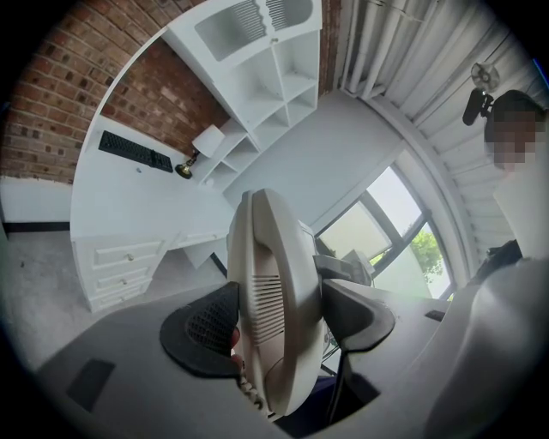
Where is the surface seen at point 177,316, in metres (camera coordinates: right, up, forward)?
(-0.053, -0.052, 0.050)

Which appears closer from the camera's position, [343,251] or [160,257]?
[160,257]

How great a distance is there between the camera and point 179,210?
0.546 metres

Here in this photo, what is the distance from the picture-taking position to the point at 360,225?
1.516 meters

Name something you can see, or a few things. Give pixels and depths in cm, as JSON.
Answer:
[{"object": "telephone", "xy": [275, 317], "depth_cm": 10.4}]

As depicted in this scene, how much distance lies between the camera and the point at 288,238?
10.3 centimetres

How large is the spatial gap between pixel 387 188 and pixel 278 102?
1.612 meters

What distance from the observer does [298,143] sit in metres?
1.252

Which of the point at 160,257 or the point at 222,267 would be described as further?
the point at 222,267

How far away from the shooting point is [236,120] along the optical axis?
2.376 feet

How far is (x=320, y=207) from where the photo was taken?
1.248 metres

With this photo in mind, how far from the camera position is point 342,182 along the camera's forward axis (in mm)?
1200

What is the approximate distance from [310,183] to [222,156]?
0.843m

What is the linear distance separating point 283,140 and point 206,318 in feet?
5.003

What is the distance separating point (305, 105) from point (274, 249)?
136.3cm

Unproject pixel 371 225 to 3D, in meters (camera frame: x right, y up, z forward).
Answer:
(1.218, -0.084, 1.489)

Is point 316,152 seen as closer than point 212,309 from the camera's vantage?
No

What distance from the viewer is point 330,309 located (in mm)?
92
